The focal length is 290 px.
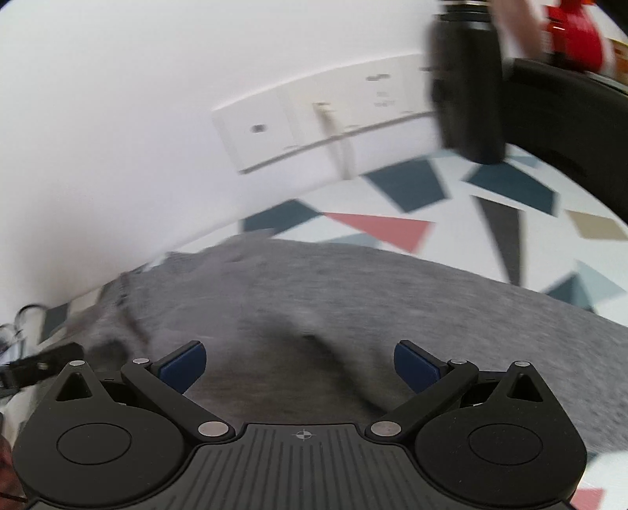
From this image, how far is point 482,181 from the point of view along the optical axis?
0.297 m

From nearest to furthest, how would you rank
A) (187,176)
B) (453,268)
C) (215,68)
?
(453,268) < (215,68) < (187,176)

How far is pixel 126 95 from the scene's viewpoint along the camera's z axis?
267 millimetres

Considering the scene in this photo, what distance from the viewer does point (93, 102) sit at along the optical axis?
0.257 m

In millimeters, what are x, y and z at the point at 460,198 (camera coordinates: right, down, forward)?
(181, -80, 287)

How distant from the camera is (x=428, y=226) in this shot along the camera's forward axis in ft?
0.897

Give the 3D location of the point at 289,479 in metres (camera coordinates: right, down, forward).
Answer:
(-0.002, 0.038, 0.043)

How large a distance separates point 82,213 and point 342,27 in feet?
1.436

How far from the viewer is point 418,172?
352mm

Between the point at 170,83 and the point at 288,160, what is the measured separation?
186 mm

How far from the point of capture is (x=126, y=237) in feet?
1.249

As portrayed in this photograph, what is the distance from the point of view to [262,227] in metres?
0.367

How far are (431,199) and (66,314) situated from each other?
58.7cm

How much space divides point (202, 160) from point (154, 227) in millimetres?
123

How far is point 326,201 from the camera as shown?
14.30 inches

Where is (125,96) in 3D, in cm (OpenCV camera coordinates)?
(-21.5, -21.4, 26.8)

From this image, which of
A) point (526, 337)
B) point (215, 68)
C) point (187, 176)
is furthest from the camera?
point (187, 176)

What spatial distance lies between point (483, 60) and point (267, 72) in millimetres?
268

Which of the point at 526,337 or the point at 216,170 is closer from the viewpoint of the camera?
the point at 526,337

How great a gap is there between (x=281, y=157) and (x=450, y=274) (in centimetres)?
25.6

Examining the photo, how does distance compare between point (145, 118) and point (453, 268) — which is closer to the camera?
point (453, 268)

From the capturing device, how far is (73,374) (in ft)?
0.215
